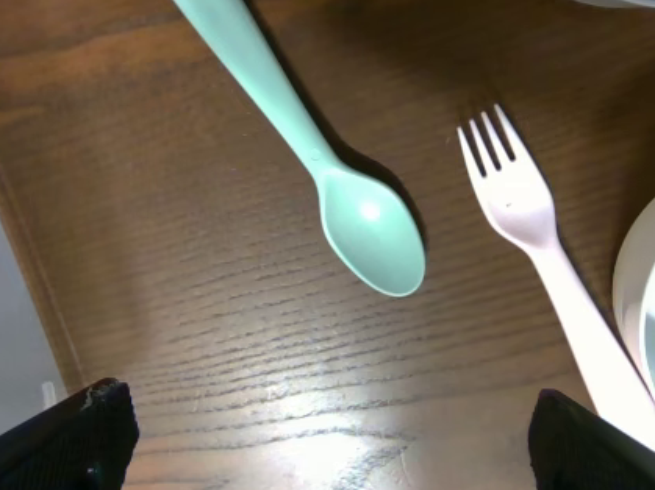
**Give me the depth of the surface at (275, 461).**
~23.3cm

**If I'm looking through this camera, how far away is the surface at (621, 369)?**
~20.7cm

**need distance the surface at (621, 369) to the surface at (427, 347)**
~7.9cm

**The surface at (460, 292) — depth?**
~21.0cm

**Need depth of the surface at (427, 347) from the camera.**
~21.6cm

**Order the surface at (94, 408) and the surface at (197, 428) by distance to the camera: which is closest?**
the surface at (94, 408)

